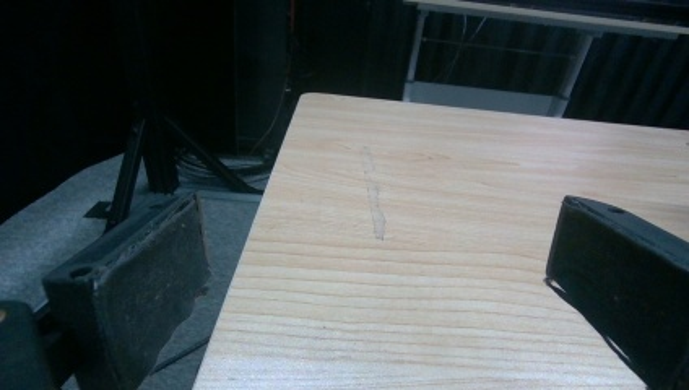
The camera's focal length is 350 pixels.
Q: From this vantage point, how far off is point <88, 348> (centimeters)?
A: Approximately 5.7 cm
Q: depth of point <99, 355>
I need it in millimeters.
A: Approximately 57 mm
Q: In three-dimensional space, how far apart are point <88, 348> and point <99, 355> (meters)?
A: Approximately 0.002 m
